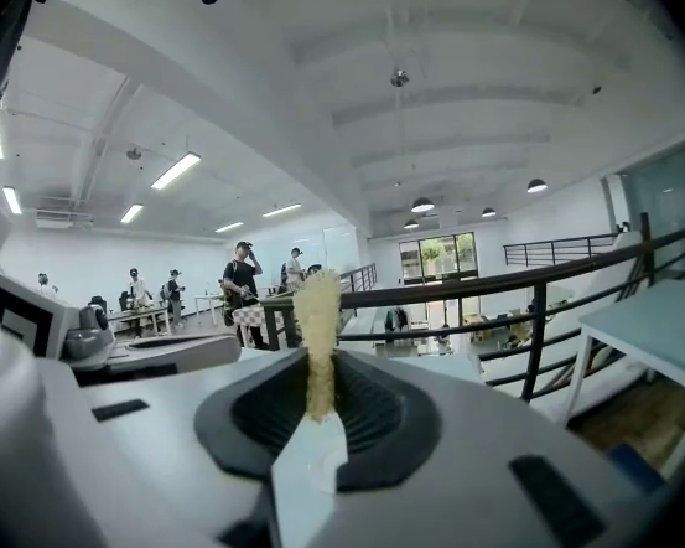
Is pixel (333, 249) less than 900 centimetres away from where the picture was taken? yes
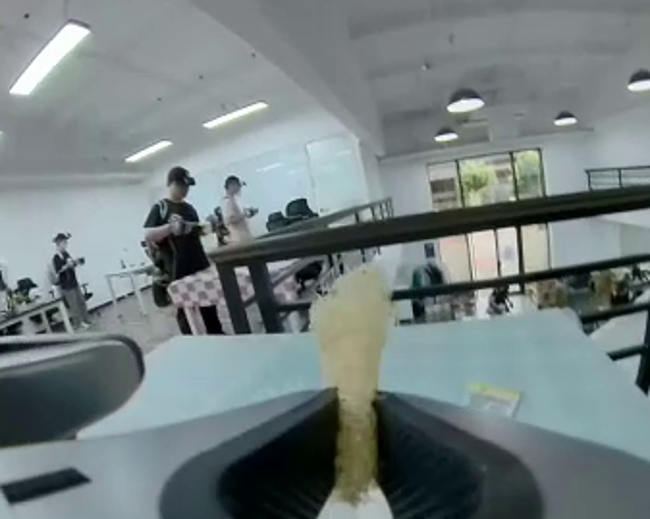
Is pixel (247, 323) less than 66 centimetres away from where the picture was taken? no
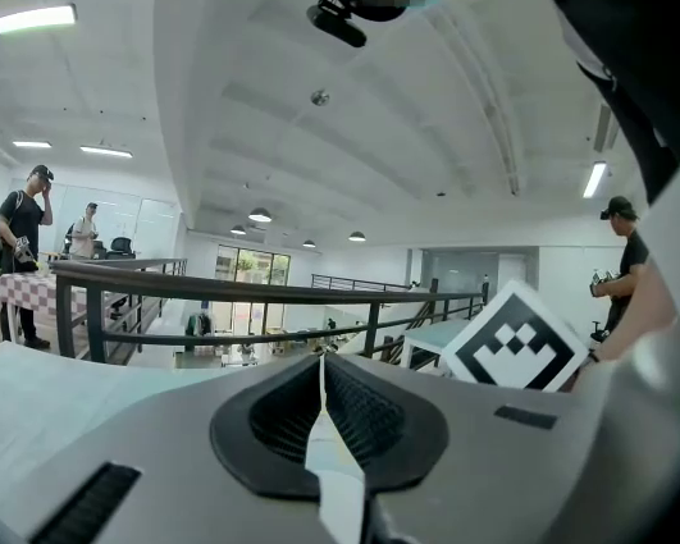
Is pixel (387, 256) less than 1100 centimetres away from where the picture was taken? yes
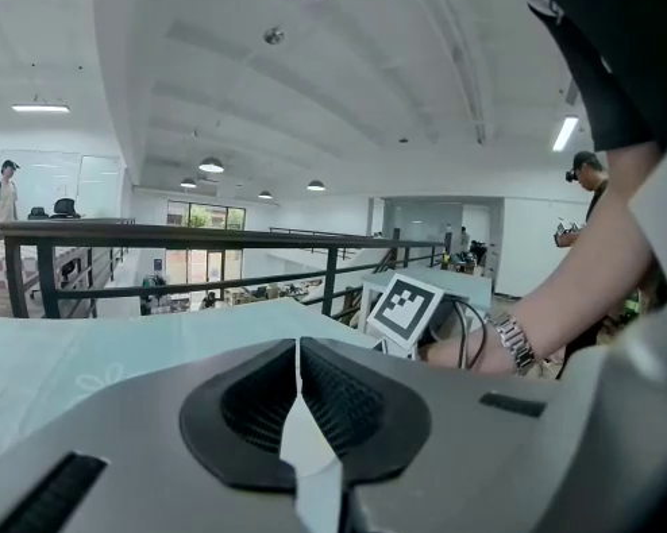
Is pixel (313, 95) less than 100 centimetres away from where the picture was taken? no
